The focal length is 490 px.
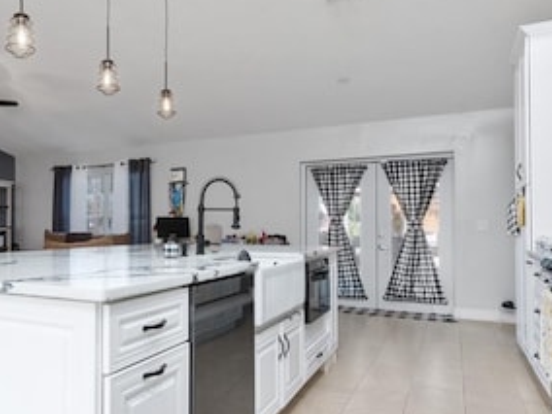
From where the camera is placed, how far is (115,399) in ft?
3.83

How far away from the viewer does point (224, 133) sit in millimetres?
7111

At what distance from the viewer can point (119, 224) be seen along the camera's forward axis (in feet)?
25.6

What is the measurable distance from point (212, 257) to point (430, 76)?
13.0ft

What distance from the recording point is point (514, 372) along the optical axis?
13.3 feet

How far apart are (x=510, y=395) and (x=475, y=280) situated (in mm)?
2975

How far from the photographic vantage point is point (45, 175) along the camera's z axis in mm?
8218

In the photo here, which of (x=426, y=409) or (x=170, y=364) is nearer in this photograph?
(x=170, y=364)

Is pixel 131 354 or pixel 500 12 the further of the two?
pixel 500 12

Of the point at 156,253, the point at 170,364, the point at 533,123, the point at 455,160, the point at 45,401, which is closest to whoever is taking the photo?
the point at 45,401

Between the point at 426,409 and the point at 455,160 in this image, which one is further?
the point at 455,160

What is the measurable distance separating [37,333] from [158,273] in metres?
0.46

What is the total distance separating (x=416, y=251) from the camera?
21.7 feet

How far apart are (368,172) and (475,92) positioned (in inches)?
57.7

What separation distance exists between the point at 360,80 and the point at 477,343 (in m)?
2.82

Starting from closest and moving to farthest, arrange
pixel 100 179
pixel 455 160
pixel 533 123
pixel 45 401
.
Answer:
pixel 45 401 < pixel 533 123 < pixel 455 160 < pixel 100 179

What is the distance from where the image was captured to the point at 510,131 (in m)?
6.32

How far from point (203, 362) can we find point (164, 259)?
732 millimetres

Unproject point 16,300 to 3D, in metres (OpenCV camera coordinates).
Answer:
(-0.71, 0.26, 1.20)

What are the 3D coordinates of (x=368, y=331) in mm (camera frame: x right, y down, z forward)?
(857, 1295, 5356)

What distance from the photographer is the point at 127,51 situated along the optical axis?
4.97 m

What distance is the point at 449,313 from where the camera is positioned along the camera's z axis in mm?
6430

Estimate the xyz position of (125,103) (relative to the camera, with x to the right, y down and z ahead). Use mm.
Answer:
(-2011, -1350, 6198)
